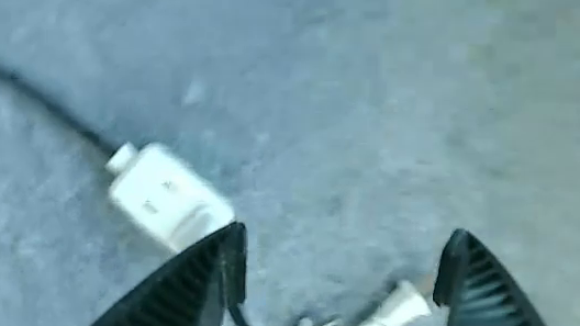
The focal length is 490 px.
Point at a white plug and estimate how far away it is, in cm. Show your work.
Position in the image: (156, 188)
Opposite edges: (139, 226), (190, 167)
Size in pixels = sqrt((190 - 139)^2 + (226 - 167)^2) = 78 px
Physical size: about 3.3 cm
Distance from the camera = focal length * physical size / size in pixels = 490 * 3.3 / 78 = 20.7 cm
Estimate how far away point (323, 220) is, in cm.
24.3
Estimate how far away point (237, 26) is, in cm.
21.8
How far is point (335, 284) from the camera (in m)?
0.250
